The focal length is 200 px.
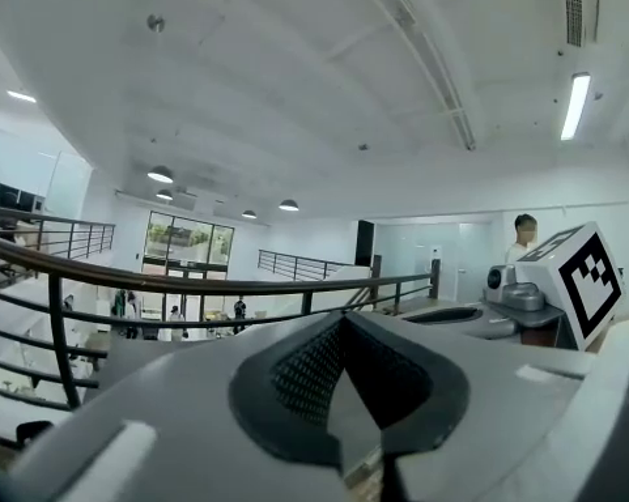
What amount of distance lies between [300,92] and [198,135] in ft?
9.536

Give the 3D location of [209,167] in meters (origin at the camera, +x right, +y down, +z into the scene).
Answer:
(-3.321, -2.446, 5.511)

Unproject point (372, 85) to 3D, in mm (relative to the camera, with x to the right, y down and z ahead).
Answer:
(792, -2421, 2183)

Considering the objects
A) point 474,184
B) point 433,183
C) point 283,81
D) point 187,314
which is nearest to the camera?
point 283,81

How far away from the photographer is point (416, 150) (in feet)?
12.090

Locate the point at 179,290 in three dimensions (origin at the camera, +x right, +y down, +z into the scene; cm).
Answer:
(-66.7, 21.4, 91.6)

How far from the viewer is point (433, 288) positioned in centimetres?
329.9

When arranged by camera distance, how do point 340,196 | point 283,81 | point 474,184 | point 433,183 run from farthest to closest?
1. point 340,196
2. point 433,183
3. point 474,184
4. point 283,81

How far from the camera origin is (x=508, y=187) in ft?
8.020

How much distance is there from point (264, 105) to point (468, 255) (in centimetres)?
603.2

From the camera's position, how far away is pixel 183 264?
6.197 meters

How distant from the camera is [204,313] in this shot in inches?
263.24

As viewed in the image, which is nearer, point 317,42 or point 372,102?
point 317,42

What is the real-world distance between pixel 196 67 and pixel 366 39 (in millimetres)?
2585

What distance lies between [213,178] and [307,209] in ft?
11.346

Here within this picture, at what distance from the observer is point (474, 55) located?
109.3 cm

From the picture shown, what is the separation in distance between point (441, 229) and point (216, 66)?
20.824ft

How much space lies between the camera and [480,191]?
2846 millimetres

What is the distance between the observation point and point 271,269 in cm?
715.3

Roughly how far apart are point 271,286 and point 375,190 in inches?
163.36

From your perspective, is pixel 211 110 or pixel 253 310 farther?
pixel 253 310

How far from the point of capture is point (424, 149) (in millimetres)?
3591

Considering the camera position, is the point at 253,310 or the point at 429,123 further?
the point at 253,310
